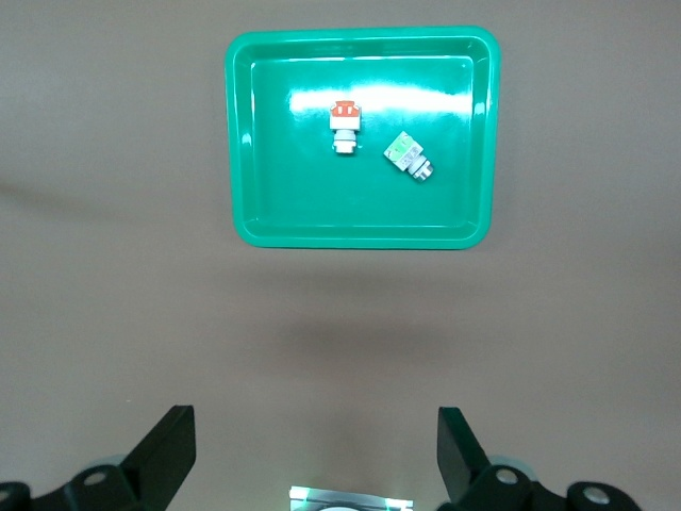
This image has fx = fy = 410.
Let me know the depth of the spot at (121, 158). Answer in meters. 0.565
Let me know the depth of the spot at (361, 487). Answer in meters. 0.648
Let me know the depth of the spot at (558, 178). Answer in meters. 0.527
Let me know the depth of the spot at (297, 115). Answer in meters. 0.536
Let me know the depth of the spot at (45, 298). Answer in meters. 0.620
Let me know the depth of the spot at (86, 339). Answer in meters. 0.629
